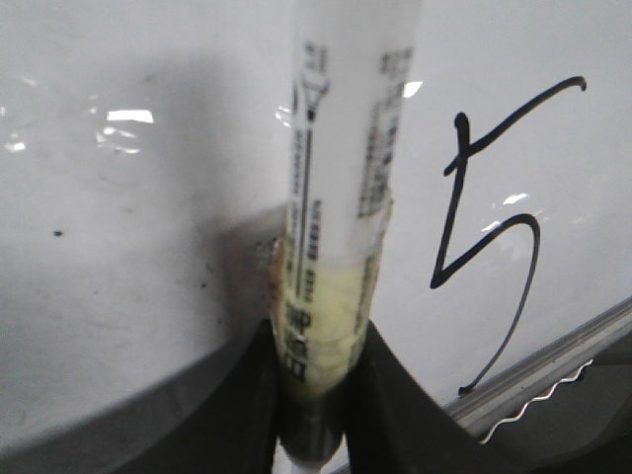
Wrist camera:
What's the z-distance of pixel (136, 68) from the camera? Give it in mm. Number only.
81

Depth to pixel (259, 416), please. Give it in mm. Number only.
74

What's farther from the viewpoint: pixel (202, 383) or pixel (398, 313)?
pixel (398, 313)

